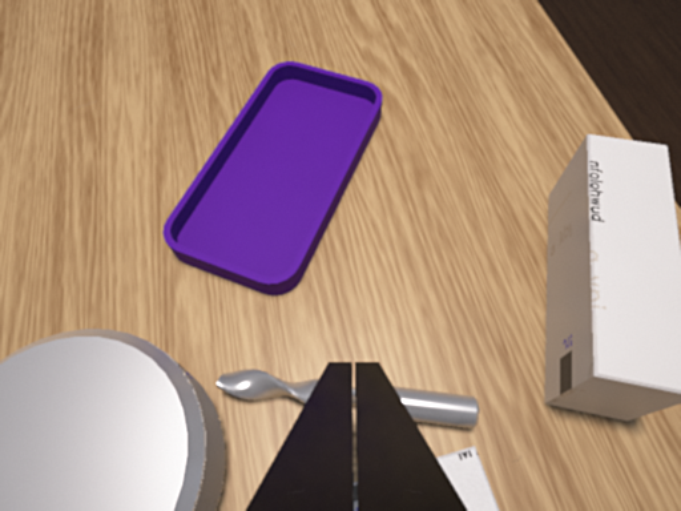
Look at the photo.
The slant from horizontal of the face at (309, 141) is 0 degrees.
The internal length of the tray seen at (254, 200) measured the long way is 4 in.
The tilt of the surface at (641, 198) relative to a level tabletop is 0 degrees.
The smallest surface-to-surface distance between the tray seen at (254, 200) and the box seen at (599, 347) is 3 in.
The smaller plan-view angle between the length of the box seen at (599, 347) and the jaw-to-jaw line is 77 degrees.
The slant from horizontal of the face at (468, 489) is 0 degrees.
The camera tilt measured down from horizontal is 62 degrees.
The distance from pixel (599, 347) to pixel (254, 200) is 6 in.
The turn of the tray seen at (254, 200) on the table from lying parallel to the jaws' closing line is 68 degrees.
